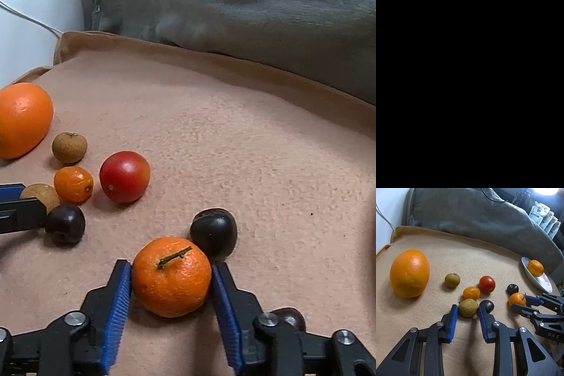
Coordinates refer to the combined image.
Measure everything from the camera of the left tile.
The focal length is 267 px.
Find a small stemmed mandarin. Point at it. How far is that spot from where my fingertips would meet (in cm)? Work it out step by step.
Where the fingertips would meet: at (170, 275), depth ≈ 12.9 cm
Small stemmed mandarin: at (171, 277), depth ≈ 10.4 cm
Ahead = object depth - fingertip depth = 10.4 - 12.9 = -2.5 cm
Right of the fingertips ≈ 0.0 cm
Down from the fingertips ≈ -0.6 cm
Distance = sqrt(ahead^2 + right^2 + down^2) = sqrt((-2.5)^2 + 0.0^2 + (-0.6)^2) = 2.6 cm
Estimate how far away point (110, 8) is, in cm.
29.5
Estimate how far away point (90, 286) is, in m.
0.132
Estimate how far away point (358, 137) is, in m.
0.176
